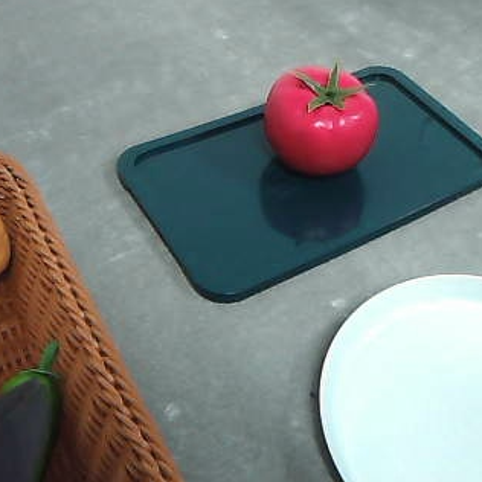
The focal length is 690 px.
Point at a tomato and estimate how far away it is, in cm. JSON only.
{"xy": [322, 121], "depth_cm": 48.1}
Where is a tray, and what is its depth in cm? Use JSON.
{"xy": [206, 212], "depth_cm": 48.9}
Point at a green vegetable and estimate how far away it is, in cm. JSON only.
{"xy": [49, 357], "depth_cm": 36.0}
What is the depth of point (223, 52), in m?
0.636
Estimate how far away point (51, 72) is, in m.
0.596
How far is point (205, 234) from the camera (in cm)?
47.4
